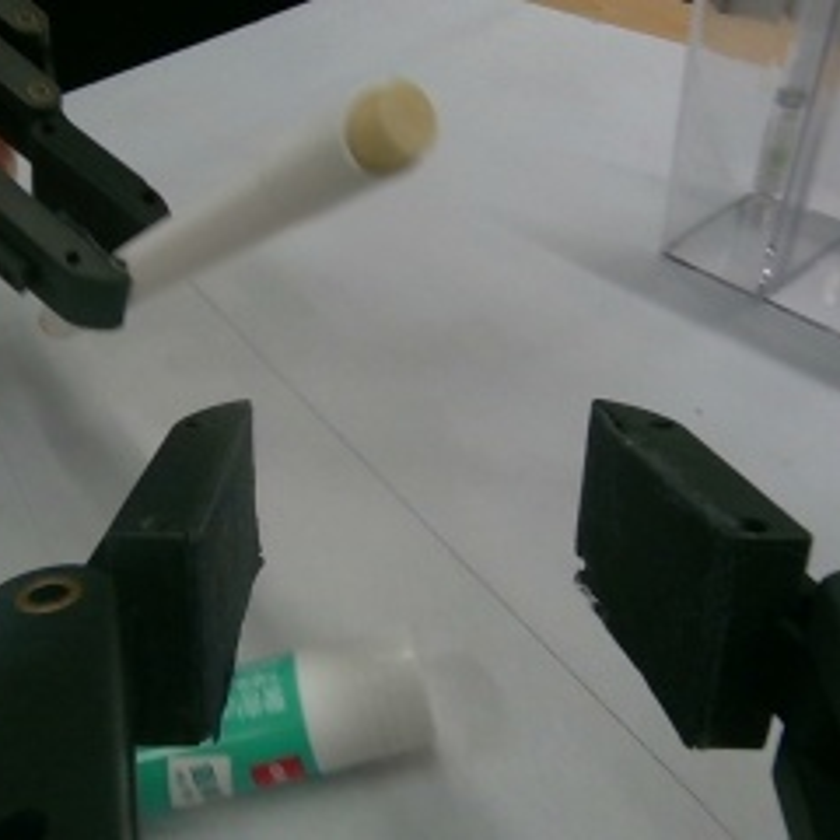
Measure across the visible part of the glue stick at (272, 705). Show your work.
True size ≈ 2.4 cm
Edge pixels: (262, 661), (290, 780)
Size in pixels = sqrt((290 - 262)^2 + (780 - 661)^2) = 122 px
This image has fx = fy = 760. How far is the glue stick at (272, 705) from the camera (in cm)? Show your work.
Distance from the camera = focal length * true size / size in pixels = 760 * 2.4 / 122 = 15.0 cm
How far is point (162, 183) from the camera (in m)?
0.384
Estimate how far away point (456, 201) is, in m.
0.328
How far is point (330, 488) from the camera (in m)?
0.226
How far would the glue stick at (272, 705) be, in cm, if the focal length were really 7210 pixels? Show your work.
Distance from the camera = focal length * true size / size in pixels = 7210 * 2.4 / 122 = 141.8 cm
